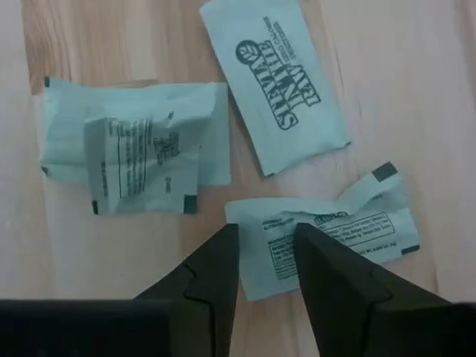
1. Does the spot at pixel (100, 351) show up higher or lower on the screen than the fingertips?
lower
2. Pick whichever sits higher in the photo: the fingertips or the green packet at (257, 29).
the green packet at (257, 29)
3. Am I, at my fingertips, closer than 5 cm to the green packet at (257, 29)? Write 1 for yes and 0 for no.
0
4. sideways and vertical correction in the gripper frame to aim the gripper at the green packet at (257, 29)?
left 0.3 cm / up 6.5 cm
